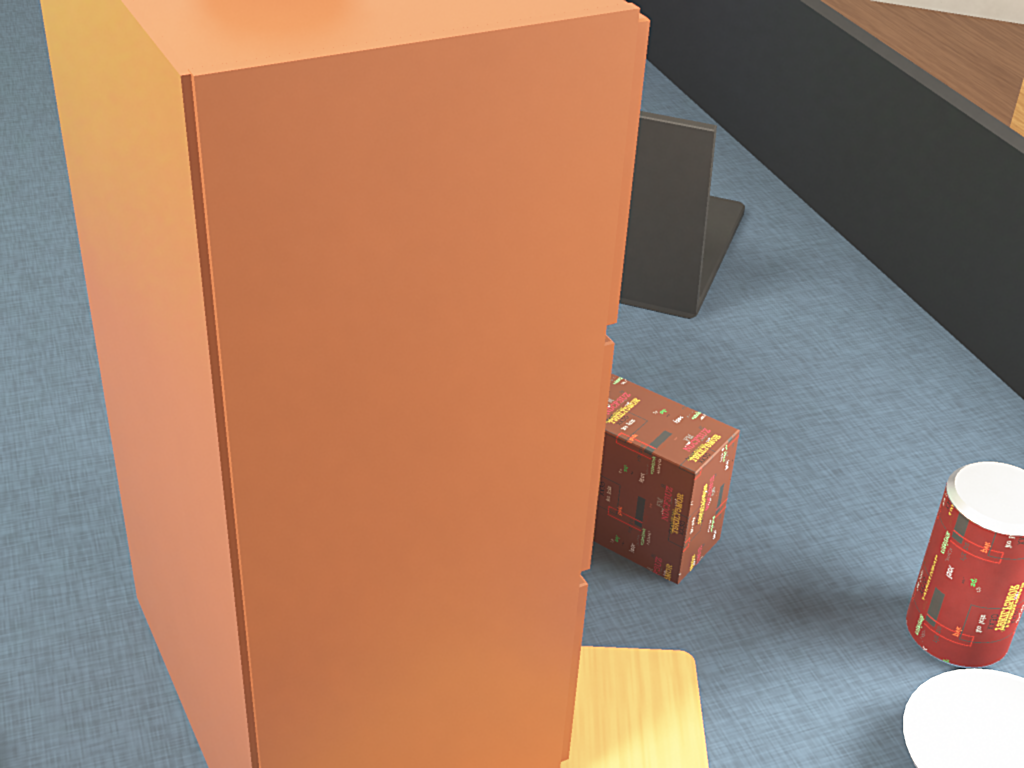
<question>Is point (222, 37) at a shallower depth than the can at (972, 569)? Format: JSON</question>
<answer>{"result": true}</answer>
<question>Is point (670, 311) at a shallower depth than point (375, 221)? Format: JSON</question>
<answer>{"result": false}</answer>
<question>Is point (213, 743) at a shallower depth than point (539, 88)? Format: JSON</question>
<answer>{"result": false}</answer>
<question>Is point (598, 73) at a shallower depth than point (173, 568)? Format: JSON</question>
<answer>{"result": true}</answer>
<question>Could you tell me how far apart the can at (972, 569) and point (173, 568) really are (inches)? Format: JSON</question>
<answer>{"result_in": 18.4}</answer>
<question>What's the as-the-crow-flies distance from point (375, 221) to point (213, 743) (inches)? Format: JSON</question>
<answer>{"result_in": 14.2}</answer>
